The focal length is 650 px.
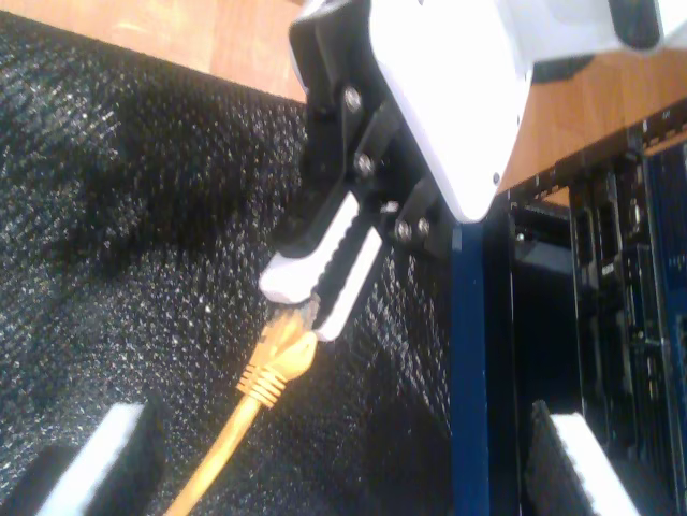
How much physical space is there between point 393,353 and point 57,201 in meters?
0.32

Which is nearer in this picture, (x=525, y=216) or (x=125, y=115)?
(x=125, y=115)

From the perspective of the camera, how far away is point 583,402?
23.91 inches

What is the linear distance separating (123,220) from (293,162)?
0.17m

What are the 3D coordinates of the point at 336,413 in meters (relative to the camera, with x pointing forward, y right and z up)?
(0.580, -0.013, -0.140)

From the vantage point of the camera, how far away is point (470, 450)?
2.312 ft

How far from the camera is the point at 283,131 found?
61.1 centimetres

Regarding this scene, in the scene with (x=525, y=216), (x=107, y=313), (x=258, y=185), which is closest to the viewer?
(x=107, y=313)

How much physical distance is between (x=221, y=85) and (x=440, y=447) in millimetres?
393

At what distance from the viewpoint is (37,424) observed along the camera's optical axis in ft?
1.51

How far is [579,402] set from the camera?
0.62 m

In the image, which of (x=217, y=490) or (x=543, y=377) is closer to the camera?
(x=217, y=490)

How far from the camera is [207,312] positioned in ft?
1.77

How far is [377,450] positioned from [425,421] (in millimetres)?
59

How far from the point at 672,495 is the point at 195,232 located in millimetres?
436

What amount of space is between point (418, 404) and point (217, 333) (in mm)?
208

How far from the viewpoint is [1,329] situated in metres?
0.46

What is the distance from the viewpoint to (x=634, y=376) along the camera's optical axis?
561mm

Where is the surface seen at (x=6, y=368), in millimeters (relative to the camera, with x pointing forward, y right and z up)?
(460, -240, -79)

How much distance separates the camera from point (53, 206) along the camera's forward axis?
49.5 cm

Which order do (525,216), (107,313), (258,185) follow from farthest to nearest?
1. (525,216)
2. (258,185)
3. (107,313)

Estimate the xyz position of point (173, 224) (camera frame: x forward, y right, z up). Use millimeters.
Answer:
(539, -146, 26)

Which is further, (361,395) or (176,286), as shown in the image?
(361,395)
